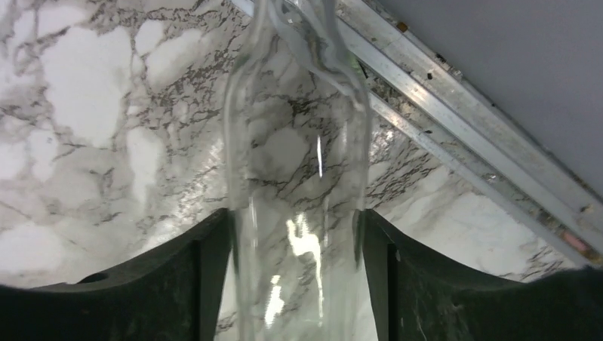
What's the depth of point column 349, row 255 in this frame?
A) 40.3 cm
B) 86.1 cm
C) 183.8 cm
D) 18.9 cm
D
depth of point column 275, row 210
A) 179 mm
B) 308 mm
A
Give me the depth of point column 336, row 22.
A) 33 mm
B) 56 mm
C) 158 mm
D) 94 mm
C
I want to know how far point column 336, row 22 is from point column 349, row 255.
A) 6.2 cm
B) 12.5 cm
B
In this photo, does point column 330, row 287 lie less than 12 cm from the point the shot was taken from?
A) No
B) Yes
A
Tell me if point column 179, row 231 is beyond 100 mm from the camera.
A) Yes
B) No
A
